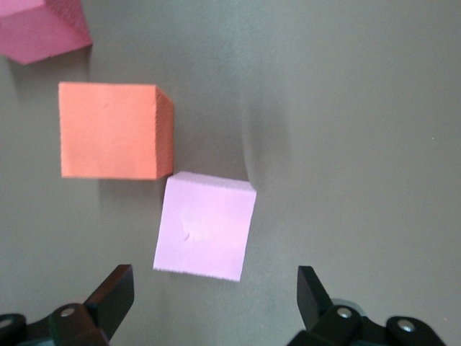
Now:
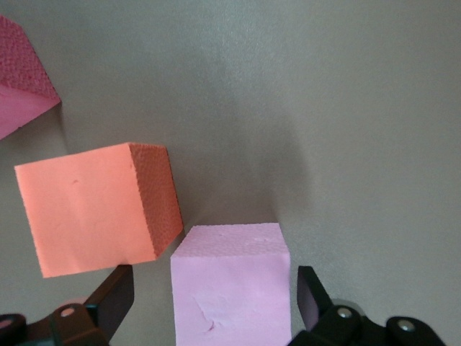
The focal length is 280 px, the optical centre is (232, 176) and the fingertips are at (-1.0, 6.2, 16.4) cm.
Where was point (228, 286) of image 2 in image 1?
[206, 208]
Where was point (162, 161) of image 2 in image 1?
[169, 111]
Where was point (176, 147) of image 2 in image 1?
[181, 104]
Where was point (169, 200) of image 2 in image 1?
[169, 144]
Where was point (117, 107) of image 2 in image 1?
[140, 61]
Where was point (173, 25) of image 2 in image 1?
[201, 7]
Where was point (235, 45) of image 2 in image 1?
[246, 35]
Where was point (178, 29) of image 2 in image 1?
[204, 11]
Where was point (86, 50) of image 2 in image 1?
[124, 7]
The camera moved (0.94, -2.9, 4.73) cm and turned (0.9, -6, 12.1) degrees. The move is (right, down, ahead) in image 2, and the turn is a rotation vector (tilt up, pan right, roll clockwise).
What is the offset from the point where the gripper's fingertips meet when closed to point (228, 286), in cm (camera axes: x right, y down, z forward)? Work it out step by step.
Match in image 1: (206, 208)
Lens distortion: small
With the camera's turn undone = (206, 208) rotated by (-0.9, 6, -12.1) degrees = (243, 214)
Disparity in y = 214 - 286 = -72 px
Pixels from centre = 214 - 176 = 38 px
Depth = (focal length * move down - pixels from centre * move ahead) / disparity = (280 * (-2.9) - 38 * 4.73) / (-72) = (-812 - 179.74) / (-72) = -991.74 / (-72) = 13.8 cm
Right of the camera = (x - centre x) * depth / focal length = (228 - 232) * 13.8 / 280 = -0.2 cm
Down from the camera = (y - centre y) * depth / focal length = (286 - 176) * 13.8 / 280 = 5.4 cm
Offset = (right, down, depth) - fingertips = (-0.2, 5.4, 13.8) - (-1.0, 6.2, 16.4) = (0.8, -0.8, -2.6) cm
Between the fingers? maybe
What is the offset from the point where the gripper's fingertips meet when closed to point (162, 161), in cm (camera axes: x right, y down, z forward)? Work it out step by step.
Match in image 1: (169, 111)
Lens distortion: small
With the camera's turn undone = (169, 111) rotated by (-0.9, 6, -12.1) degrees = (188, 128)
Disparity in y = 128 - 161 = -33 px
Pixels from centre = 128 - 176 = -48 px
Depth = (focal length * move down - pixels from centre * move ahead) / disparity = (280 * (-2.9) - (-48) * 4.73) / (-33) = (-812 - (-227.04)) / (-33) = -584.96 / (-33) = 17.7 cm
Right of the camera = (x - centre x) * depth / focal length = (162 - 232) * 17.7 / 280 = -4.4 cm
Down from the camera = (y - centre y) * depth / focal length = (161 - 176) * 17.7 / 280 = -0.9 cm
Offset = (right, down, depth) - fingertips = (-4.4, -0.9, 17.7) - (-1.0, 6.2, 16.4) = (-3.4, -7.1, 1.3) cm
Between the fingers? no
